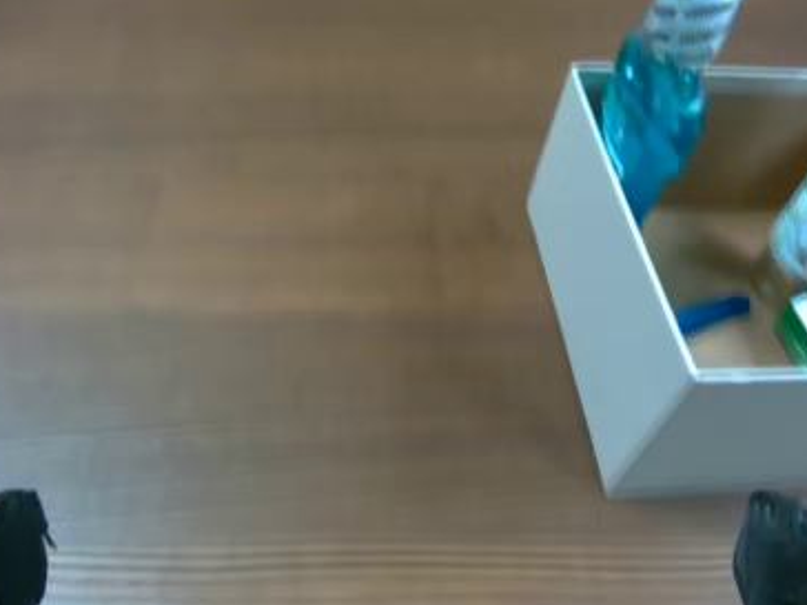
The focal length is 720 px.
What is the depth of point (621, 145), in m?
0.317
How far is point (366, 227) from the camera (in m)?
0.416
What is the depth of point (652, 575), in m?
0.303
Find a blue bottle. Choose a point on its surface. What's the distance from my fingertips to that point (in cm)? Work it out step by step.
Where the fingertips would meet: at (388, 527), depth ≈ 9.5 cm
Blue bottle: at (652, 103), depth ≈ 30.0 cm
Forward = object depth - fingertip depth = 30.0 - 9.5 = 20.5 cm
Right of the fingertips ≈ 10.9 cm
Down from the fingertips ≈ -10.5 cm
Straight-line distance = √(forward² + right² + down²) = √(20.5² + 10.9² + (-10.5)²) = 25.5 cm
